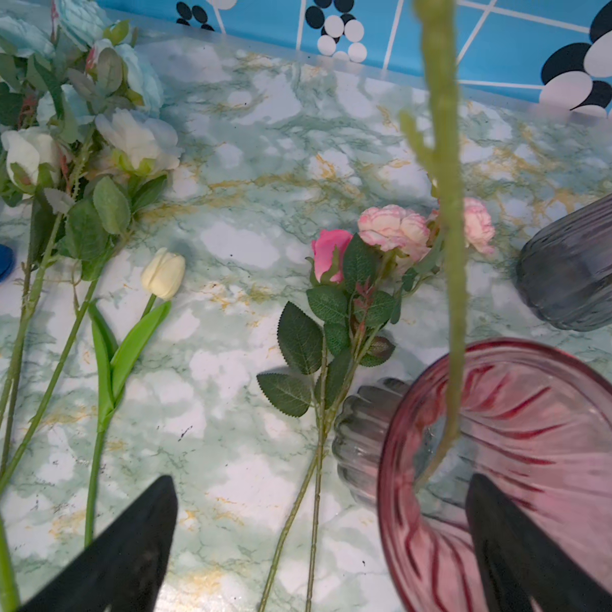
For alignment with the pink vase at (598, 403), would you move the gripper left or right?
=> right
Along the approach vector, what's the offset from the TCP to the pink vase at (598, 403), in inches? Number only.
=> 1.3
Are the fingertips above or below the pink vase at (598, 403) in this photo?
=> below
